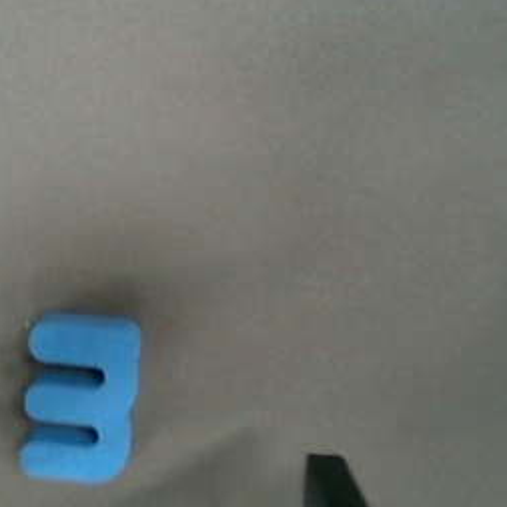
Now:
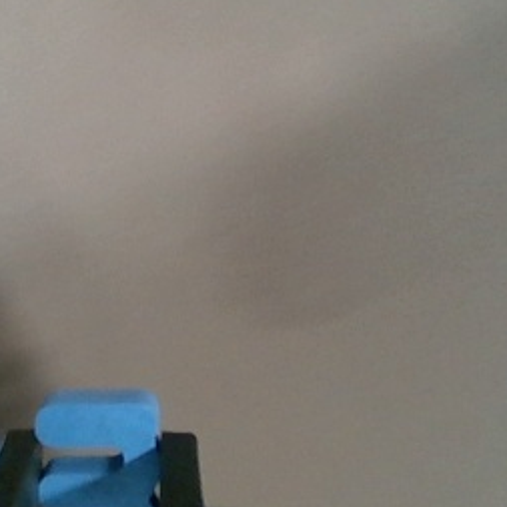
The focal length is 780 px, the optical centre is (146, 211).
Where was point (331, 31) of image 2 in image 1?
out of view
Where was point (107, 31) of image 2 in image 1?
out of view
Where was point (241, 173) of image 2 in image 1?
out of view
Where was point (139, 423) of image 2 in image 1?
moved
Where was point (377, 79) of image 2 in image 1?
out of view
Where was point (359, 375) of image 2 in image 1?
out of view
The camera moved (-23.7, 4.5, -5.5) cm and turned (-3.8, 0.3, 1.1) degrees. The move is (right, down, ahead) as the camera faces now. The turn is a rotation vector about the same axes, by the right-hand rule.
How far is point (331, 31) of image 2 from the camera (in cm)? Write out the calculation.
Same point in image 1: out of view, so can't triangulate
Depth by eye ~ 22.2 cm
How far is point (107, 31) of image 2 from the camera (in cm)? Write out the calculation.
Same point in image 1: out of view, so can't triangulate
Depth by eye ~ 22.2 cm
